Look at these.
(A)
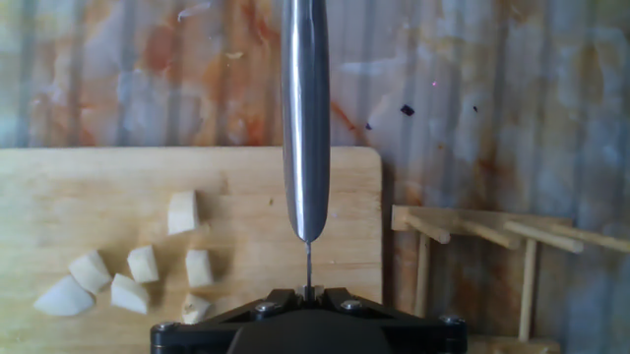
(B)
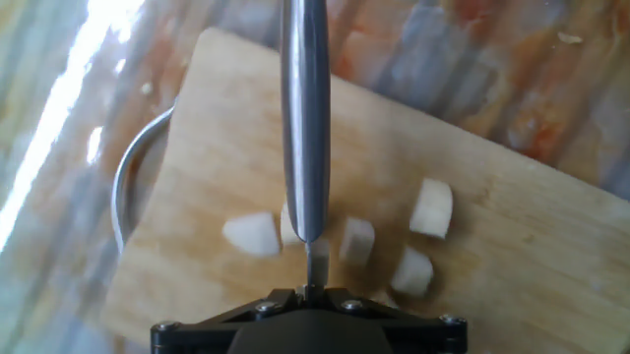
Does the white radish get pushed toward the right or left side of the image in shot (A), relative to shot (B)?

Left

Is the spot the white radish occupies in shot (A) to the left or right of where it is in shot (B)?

Left

